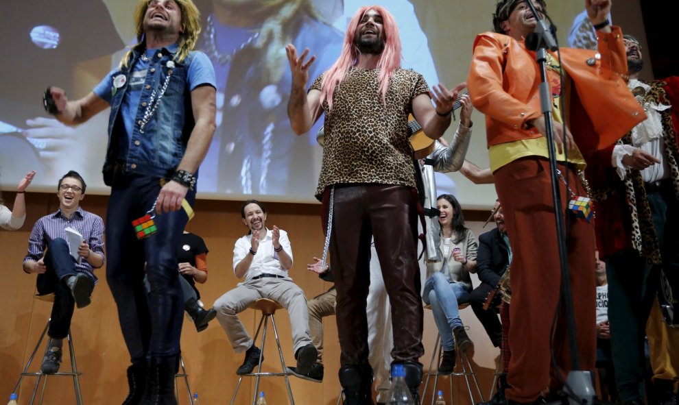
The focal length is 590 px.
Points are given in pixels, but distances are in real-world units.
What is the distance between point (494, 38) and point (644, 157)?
0.78 m

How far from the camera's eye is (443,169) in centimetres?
319

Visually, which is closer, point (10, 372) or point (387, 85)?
point (387, 85)

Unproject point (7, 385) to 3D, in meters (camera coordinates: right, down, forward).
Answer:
(-2.89, 1.60, 5.16)

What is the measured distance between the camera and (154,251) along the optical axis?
6.33 feet

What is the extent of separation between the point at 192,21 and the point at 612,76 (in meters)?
1.61

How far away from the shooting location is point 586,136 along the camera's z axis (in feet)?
7.58

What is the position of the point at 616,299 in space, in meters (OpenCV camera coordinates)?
(1.22, 0.43, 2.60)

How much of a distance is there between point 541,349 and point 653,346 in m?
1.33

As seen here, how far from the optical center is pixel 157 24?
2.22 m

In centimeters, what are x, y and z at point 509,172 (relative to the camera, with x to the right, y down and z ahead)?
(60, -11, 210)

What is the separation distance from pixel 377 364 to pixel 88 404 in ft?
10.5

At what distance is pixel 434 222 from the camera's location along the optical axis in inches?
161

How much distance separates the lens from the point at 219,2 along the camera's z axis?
214 inches

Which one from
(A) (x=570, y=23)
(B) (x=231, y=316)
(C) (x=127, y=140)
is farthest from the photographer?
(A) (x=570, y=23)

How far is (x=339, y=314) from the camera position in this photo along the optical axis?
2168 mm

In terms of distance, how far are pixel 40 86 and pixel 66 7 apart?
2.51 feet

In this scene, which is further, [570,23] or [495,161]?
[570,23]

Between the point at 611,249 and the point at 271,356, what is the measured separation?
3.80 metres

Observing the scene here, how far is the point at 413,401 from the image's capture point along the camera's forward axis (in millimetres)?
1944

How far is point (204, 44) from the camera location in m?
5.38

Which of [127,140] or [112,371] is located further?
[112,371]

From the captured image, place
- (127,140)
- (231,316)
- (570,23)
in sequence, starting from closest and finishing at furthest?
(127,140)
(231,316)
(570,23)
